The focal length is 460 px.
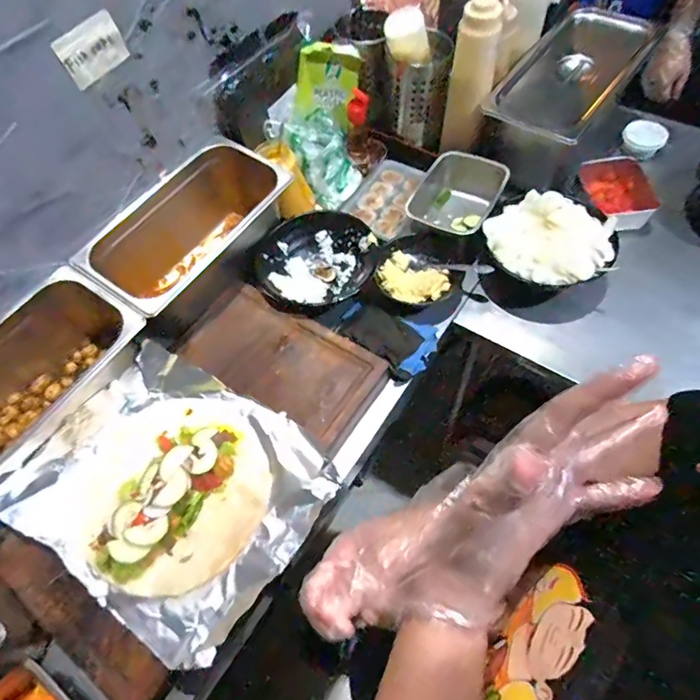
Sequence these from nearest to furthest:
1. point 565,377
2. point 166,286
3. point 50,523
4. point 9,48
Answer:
point 9,48 → point 50,523 → point 565,377 → point 166,286

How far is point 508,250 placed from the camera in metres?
0.702

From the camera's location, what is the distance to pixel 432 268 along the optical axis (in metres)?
0.747

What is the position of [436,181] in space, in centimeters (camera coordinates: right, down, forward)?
(16.2, -31.6, 85.5)

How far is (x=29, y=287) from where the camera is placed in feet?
2.069

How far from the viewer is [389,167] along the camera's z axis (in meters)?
0.885

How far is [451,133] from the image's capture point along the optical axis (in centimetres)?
82.1

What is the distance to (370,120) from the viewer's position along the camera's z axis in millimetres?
846

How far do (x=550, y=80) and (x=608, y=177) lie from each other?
0.215 meters

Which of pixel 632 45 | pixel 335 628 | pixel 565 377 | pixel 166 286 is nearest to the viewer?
pixel 335 628

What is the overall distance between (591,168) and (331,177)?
449 mm

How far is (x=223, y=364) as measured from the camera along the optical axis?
2.202 ft

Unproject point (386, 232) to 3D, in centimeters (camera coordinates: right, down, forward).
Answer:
(6.2, -20.4, 79.0)

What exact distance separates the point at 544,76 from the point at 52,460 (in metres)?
1.004

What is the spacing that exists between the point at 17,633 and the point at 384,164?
0.889 metres

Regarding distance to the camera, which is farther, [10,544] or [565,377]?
[565,377]

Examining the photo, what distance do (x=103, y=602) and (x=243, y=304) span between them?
1.408 feet

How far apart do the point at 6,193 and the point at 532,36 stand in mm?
868

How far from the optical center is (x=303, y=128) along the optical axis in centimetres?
78.6

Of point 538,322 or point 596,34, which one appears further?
point 596,34

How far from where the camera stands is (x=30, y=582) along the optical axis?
0.543m

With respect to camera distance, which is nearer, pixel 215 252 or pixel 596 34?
pixel 215 252

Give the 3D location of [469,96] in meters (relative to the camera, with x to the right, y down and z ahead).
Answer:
(0.198, -0.422, 0.761)
